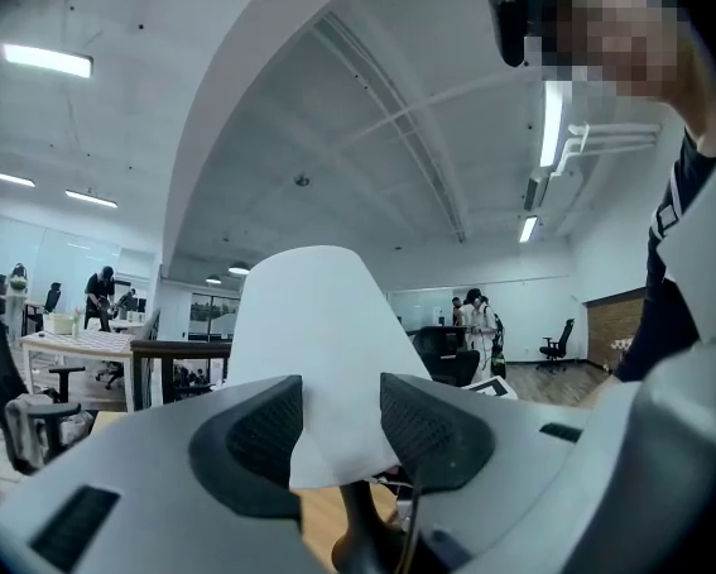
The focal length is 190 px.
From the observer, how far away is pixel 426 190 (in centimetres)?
355.9

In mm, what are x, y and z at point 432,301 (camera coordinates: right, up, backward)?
(2379, -465, -5968)

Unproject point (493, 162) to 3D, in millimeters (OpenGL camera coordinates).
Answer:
(2280, 2039, -2525)

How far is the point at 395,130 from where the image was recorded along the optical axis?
7.432ft

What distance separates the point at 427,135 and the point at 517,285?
4730mm

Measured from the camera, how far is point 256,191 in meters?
3.343

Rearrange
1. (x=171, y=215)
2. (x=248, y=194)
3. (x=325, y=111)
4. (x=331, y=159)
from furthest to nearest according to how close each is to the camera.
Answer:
(x=248, y=194) → (x=331, y=159) → (x=325, y=111) → (x=171, y=215)

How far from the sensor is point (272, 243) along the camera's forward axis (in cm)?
564.0

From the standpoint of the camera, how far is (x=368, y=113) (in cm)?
199.5

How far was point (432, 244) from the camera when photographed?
5.875 meters

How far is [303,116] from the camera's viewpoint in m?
1.972

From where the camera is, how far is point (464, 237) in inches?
200.53

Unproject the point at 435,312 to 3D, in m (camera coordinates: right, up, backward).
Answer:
(2.441, -0.820, -5.893)

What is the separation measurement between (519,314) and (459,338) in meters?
5.163

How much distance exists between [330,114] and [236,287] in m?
6.871

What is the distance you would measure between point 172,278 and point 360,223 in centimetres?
715.3

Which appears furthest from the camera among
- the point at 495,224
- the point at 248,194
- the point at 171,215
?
the point at 495,224

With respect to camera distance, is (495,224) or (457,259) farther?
(457,259)

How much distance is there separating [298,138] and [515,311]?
634.6 centimetres

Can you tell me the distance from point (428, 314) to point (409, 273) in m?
1.434

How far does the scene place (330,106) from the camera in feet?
6.160

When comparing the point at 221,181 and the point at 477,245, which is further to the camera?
the point at 477,245

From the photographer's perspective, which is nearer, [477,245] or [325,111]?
[325,111]
